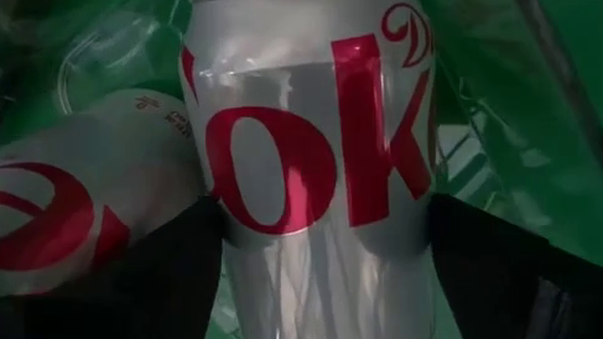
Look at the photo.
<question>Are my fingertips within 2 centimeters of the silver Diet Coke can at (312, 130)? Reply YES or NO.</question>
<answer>NO</answer>
